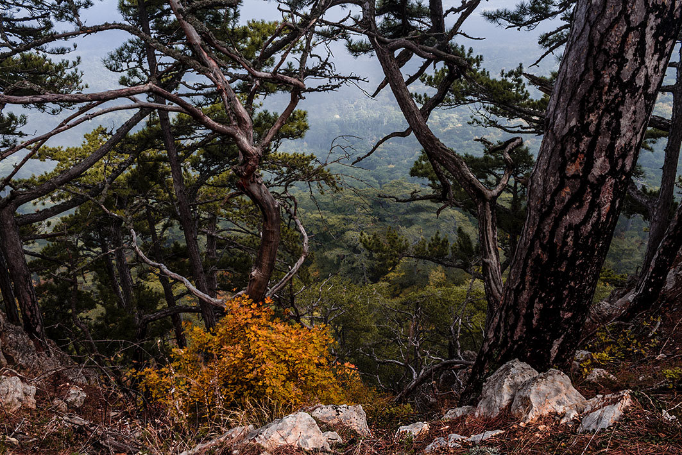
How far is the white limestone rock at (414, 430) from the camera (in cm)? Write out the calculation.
Edge pixels: (395, 435), (429, 426)
Actual size ≈ 21.6 cm
Apparent size = √((429 - 395)² + (435 - 426)²) = 35 px
Focal length ≈ 360 px
Distance from the camera = focal length × actual size / apparent size = 360 × 21.6 / 35 = 222.2 cm
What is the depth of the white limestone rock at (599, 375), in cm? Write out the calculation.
Edge pixels: (585, 379), (616, 377)
Actual size ≈ 21.5 cm
Apparent size = √((616 - 585)² + (379 - 377)²) = 31 px
Distance from the camera = focal length × actual size / apparent size = 360 × 21.5 / 31 = 249.7 cm
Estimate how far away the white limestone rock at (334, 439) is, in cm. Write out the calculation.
Edge pixels: (326, 431), (338, 444)
Actual size ≈ 11.2 cm
Apparent size = √((338 - 326)² + (444 - 431)²) = 18 px
Distance from the camera = focal length × actual size / apparent size = 360 × 11.2 / 18 = 224.0 cm
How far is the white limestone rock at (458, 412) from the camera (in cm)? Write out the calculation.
Edge pixels: (442, 417), (474, 407)
Actual size ≈ 22.6 cm
Apparent size = √((474 - 442)² + (417 - 407)²) = 34 px
Distance from the camera = focal length × actual size / apparent size = 360 × 22.6 / 34 = 239.3 cm
